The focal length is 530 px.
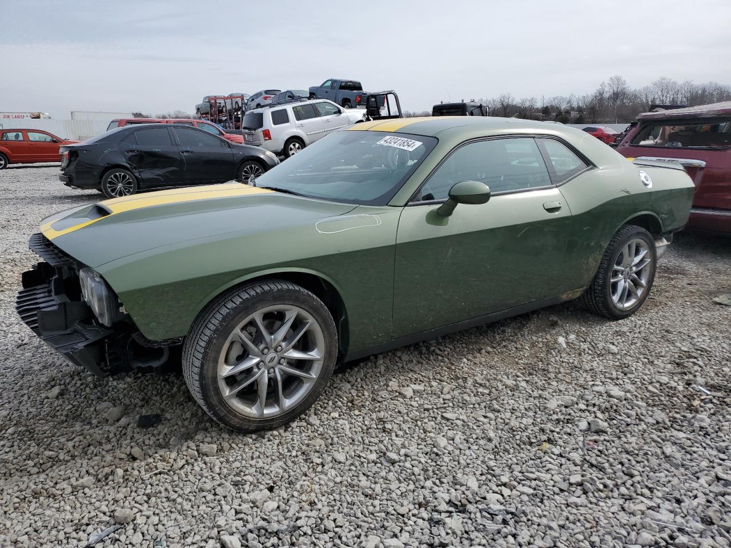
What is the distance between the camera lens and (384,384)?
3.14 meters

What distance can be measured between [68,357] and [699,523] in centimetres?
271

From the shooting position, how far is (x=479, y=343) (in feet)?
12.1

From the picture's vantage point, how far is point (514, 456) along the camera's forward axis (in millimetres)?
2510

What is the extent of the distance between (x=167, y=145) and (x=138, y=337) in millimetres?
8560

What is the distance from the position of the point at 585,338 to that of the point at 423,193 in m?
1.76

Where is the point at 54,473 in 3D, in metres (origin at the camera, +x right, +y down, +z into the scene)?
(-1.38, 0.88, 2.33)

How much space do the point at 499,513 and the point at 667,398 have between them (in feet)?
4.91

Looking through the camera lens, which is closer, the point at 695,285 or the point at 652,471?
the point at 652,471

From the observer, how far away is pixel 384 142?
3400mm

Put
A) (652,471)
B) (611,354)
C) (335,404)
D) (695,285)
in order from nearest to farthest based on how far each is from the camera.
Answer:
(652,471) < (335,404) < (611,354) < (695,285)

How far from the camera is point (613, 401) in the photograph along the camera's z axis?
2982 mm

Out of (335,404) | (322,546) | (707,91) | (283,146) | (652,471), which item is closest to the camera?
(322,546)

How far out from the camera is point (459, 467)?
2424mm

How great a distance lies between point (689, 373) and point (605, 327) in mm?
764

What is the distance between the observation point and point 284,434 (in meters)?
2.65

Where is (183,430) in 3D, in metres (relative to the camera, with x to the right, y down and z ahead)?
(-0.91, 0.79, 2.64)

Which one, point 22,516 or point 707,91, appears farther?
point 707,91

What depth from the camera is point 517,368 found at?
3.36 m

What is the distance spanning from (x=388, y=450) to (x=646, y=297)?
2903 mm

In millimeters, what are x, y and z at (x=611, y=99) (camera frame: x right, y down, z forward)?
(23952, -17053, 51312)

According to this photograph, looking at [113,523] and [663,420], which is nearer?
[113,523]

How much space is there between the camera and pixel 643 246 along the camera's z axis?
4.12m
